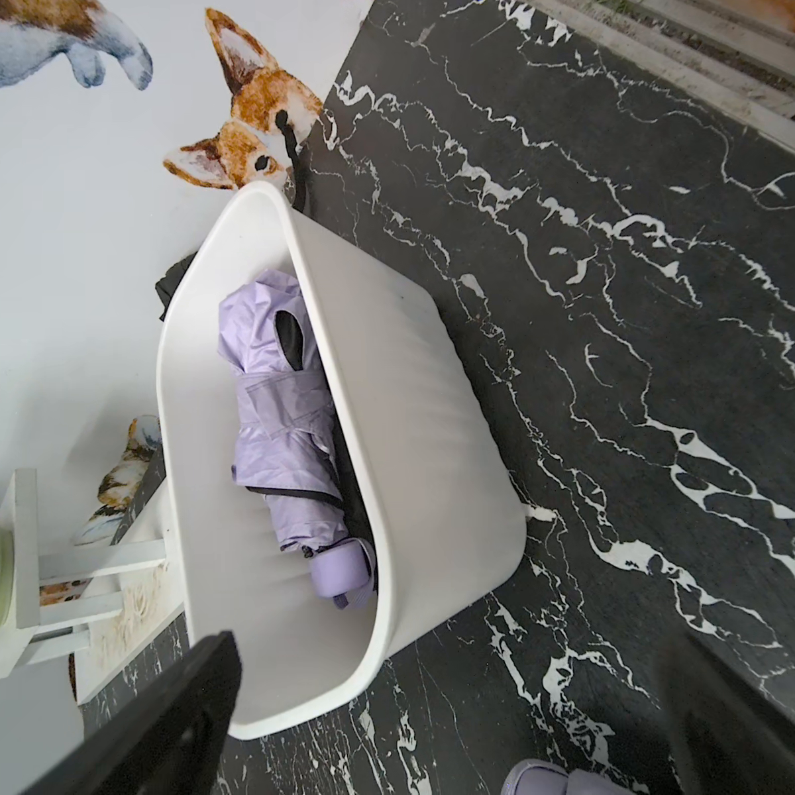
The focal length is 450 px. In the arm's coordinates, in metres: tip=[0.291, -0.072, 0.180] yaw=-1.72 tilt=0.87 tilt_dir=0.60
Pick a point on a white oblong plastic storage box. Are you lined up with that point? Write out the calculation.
White oblong plastic storage box: at (442, 503)
Going straight down, the gripper lands at: (661, 548)
Offset right in the picture ≈ -0.068 m
Offset up in the picture ≈ 0.022 m
Picture right, in the arm's axes = (cos(yaw), sin(yaw)) = (cos(-1.72), sin(-1.72)) = (-0.149, -0.989)
Picture up, in the arm's axes = (-sin(yaw), cos(yaw)) = (0.989, -0.149)
Move = offset right × picture right + offset up × picture up = -0.068 × (-0.149, -0.989) + 0.022 × (0.989, -0.149) = (0.032, 0.064) m
Target = tip + move = (0.291, -0.072) + (0.032, 0.064) = (0.323, -0.008) m
Distance to move = √(0.032² + 0.064²) = 0.072 m
Lined up (within 0.02 m)? 0.072 ≥ 0.02, so no
